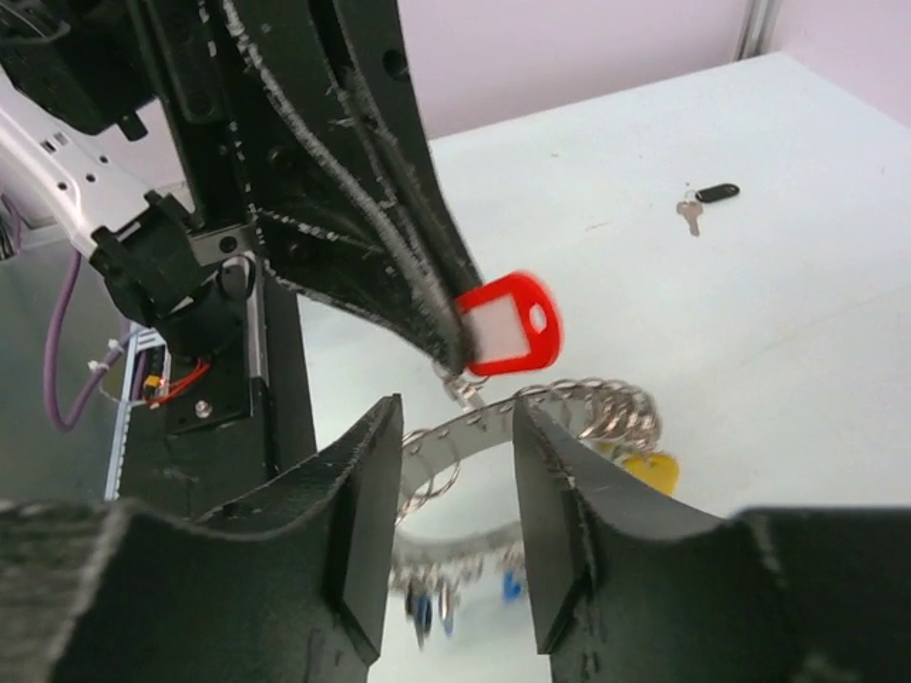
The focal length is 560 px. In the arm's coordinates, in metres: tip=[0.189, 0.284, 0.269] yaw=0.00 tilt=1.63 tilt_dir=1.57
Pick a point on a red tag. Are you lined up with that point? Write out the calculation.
Red tag: pixel (510, 313)
Spot straight below the gripper: (506, 655)
Gap right in the image ≈ 0.016 m
Gap up in the image ≈ 0.001 m
Image right, in the arm's axes = (cos(yaw), sin(yaw)) = (cos(0.00), sin(0.00)) = (1.000, 0.000)
Image up, in the arm's axes = (-sin(yaw), cos(yaw)) = (0.000, 1.000)
Move = gap right × image right + gap up × image up = 0.016 × (1.000, 0.000) + 0.001 × (0.000, 1.000) = (0.016, 0.001) m
Target = tip + move = (0.189, 0.284) + (0.016, 0.001) = (0.205, 0.285) m
Distance to move = √(0.016² + 0.001²) = 0.016 m
Lined up (within 0.02 m)? 0.016 < 0.02, so yes
